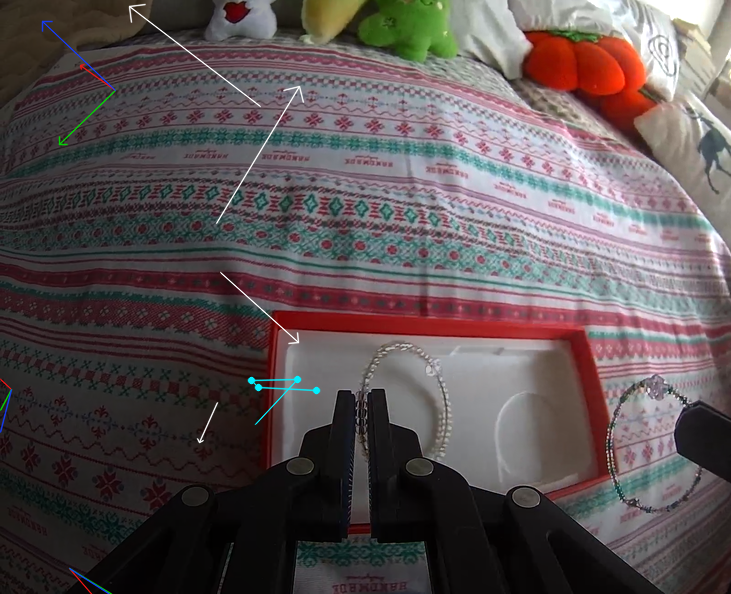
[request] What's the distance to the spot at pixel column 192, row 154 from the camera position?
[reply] The spot at pixel column 192, row 154 sits about 0.250 metres away.
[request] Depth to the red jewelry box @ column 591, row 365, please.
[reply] I'd say 0.166 metres.
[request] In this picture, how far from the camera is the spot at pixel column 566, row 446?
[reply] The camera is 0.157 metres from the spot at pixel column 566, row 446.
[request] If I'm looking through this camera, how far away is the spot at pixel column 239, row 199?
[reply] The depth is 0.217 metres.
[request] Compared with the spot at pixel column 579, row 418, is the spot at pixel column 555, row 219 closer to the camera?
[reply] no
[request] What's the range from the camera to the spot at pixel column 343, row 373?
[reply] The camera is 0.155 metres from the spot at pixel column 343, row 373.
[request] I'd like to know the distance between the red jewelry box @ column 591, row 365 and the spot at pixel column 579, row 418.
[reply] About 0.032 metres.
